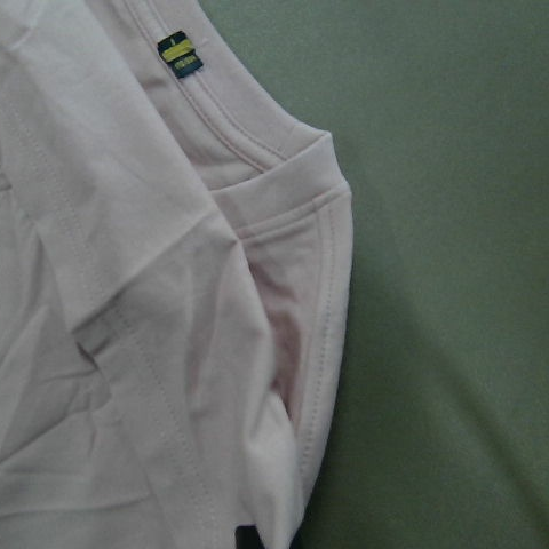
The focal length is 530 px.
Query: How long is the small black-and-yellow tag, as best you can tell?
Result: 1.6 centimeters end to end.
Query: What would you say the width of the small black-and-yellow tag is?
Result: I'd put it at 1.1 centimeters.
